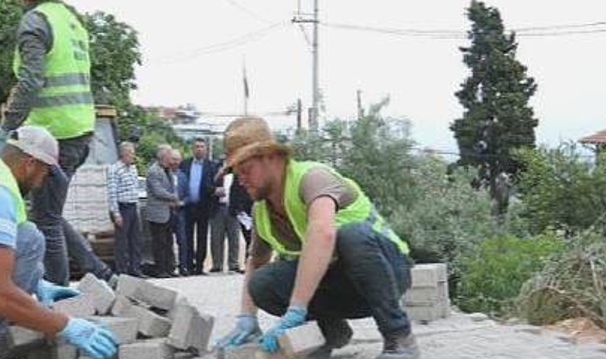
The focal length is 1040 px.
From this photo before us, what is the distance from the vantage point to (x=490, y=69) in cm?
3027

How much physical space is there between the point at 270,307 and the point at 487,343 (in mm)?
1260

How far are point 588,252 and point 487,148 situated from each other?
24174 mm

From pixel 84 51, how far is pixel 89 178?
628 centimetres

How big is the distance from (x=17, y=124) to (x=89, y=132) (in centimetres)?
39

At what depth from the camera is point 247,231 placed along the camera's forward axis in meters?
11.8

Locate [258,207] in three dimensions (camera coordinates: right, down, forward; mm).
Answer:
(-190, 117, 4404)

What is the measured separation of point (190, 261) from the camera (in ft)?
37.5

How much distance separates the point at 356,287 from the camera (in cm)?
423

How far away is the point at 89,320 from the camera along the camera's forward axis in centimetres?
444

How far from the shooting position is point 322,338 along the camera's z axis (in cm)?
389

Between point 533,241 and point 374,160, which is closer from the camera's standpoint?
point 533,241

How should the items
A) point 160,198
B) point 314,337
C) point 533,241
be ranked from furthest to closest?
point 160,198 > point 533,241 > point 314,337

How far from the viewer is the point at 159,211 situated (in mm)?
10823

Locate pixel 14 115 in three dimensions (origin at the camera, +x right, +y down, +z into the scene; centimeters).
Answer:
(-132, -29, 474)

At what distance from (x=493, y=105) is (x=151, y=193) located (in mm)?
20769

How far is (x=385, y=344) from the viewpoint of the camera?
170 inches

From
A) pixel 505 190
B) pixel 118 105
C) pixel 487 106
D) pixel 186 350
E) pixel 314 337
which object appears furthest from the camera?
pixel 487 106

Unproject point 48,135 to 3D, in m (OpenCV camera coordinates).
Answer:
(-0.96, -0.17, 3.94)

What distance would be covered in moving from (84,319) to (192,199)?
22.0 ft

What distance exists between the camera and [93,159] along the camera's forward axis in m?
12.7

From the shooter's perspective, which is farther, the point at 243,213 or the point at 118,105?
the point at 118,105

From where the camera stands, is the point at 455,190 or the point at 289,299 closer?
the point at 289,299
